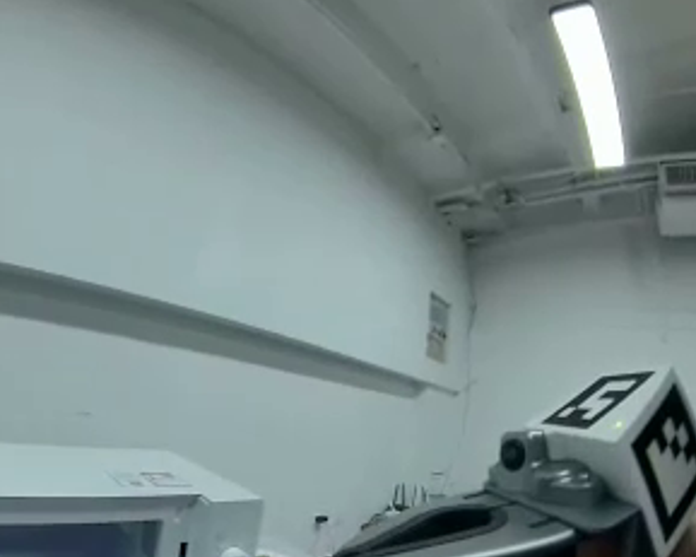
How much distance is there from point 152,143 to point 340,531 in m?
2.593

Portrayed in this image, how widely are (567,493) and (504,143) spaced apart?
133.44 inches

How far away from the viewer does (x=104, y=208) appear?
1238 millimetres

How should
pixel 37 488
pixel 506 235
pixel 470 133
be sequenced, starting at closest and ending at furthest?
1. pixel 37 488
2. pixel 470 133
3. pixel 506 235

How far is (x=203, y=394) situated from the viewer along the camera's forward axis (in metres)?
1.537

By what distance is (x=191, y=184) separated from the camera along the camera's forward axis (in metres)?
1.571

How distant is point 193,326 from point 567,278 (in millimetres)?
3334

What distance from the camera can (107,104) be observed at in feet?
4.350

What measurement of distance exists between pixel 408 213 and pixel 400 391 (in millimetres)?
1412

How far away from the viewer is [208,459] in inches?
58.37

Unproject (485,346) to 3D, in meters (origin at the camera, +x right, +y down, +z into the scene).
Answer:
(1.386, 0.612, 3.707)

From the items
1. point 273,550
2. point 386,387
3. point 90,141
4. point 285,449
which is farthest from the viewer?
point 386,387

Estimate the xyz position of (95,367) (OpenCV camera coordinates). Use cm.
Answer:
(-98.4, 30.0, 118.0)

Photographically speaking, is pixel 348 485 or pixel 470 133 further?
pixel 470 133

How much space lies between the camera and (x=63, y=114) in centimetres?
117.4

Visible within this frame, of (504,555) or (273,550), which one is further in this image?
(273,550)

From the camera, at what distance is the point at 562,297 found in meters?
3.417

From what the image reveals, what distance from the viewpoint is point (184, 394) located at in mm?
1462

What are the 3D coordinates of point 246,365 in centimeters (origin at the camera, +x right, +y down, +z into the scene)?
(-50.3, 42.5, 176.7)

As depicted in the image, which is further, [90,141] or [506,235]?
[506,235]

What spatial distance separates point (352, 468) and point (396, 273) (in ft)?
4.727

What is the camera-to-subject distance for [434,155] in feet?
10.068

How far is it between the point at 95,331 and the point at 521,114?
311.7cm
